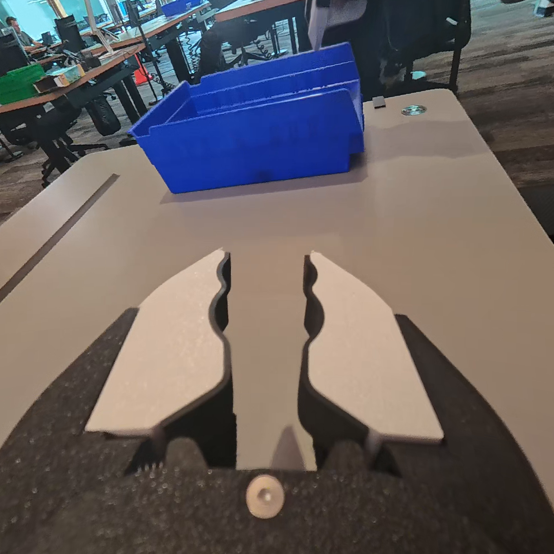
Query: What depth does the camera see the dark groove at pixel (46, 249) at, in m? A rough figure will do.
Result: Around 0.45 m.
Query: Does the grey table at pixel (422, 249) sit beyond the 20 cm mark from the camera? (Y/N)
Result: Y
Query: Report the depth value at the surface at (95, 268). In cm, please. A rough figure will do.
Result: 39 cm, roughly.
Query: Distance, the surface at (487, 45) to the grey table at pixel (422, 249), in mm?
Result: ~3604 mm
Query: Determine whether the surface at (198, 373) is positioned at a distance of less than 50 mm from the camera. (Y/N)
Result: N
